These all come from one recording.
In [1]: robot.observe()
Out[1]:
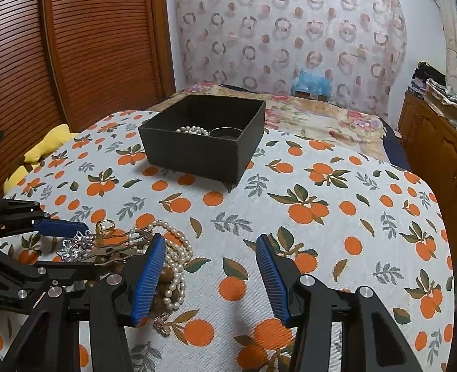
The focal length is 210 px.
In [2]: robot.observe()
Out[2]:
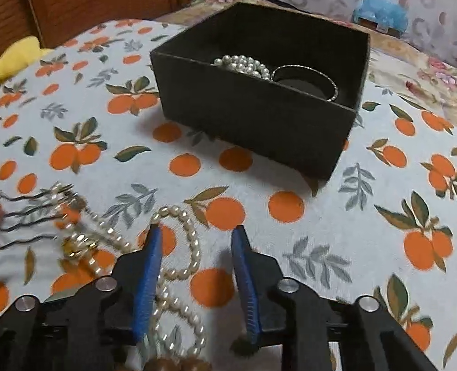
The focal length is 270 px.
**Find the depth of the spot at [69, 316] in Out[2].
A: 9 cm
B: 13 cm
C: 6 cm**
C: 6 cm

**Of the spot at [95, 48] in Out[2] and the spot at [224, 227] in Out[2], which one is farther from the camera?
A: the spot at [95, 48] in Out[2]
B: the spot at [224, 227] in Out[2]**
A: the spot at [95, 48] in Out[2]

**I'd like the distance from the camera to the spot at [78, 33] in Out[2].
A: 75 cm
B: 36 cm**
A: 75 cm

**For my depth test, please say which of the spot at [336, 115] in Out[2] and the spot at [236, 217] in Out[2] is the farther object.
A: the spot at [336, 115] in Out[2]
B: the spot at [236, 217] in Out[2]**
B: the spot at [236, 217] in Out[2]

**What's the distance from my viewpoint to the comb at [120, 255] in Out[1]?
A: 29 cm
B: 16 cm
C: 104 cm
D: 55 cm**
B: 16 cm

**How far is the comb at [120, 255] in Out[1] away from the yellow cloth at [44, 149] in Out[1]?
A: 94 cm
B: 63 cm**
B: 63 cm

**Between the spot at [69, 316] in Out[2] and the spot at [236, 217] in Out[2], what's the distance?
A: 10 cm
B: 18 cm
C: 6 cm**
A: 10 cm

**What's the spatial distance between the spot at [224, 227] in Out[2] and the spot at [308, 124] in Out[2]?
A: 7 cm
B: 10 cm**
A: 7 cm

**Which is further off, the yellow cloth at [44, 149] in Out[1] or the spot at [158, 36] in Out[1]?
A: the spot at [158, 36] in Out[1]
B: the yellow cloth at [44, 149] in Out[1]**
A: the spot at [158, 36] in Out[1]

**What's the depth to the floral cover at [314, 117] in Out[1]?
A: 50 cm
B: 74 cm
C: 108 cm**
C: 108 cm

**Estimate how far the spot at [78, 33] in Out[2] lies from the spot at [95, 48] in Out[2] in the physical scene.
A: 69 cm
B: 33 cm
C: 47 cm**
A: 69 cm

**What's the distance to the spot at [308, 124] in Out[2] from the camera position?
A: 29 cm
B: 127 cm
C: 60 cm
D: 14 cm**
D: 14 cm

